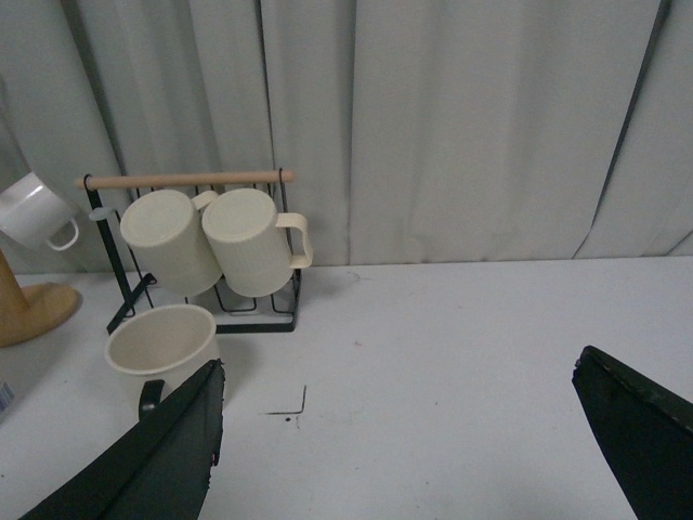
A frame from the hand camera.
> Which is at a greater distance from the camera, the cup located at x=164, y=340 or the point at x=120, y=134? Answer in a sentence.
Between the cup located at x=164, y=340 and the point at x=120, y=134, the one lying at greater depth is the point at x=120, y=134.
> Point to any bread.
No bread in view, so I can't say.
